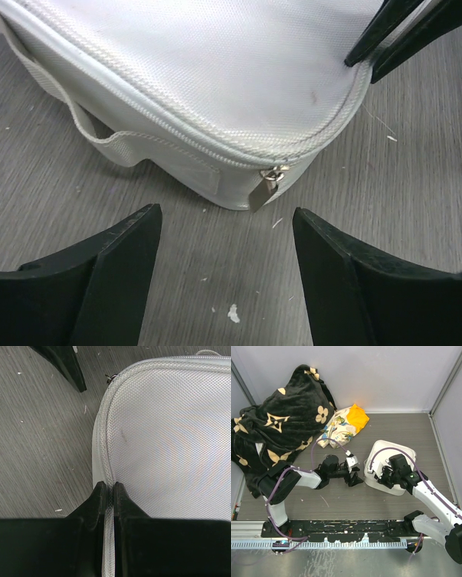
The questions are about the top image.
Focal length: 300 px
Q: The table at column 39, row 214 — depth in centimeters? Answer in a sentence.
A: The camera is 19.0 centimeters from the table at column 39, row 214.
Q: In terms of distance from the camera, by what margin does the spot at column 421, row 219 exceed the spot at column 142, row 155 in centimeters? Tell me briefly.
A: Around 3.8 centimeters deeper.
Q: Report the depth value at the spot at column 130, row 258. Measure in centimeters. Tell me briefly.
A: Roughly 10.2 centimeters.
Q: What's the length of the vector from the spot at column 117, row 122 to the table at column 39, row 214 in centimeters? Answer in a sentence.
A: My estimate is 8.5 centimeters.
Q: Please tell me the depth of the spot at column 12, row 136 as seen from the camera. Measure in centimeters. Answer in a sentence.
A: The depth is 20.9 centimeters.
Q: Depth estimate for the spot at column 54, row 196, please. Measure in centimeters. Tell me briefly.
A: 19.6 centimeters or so.
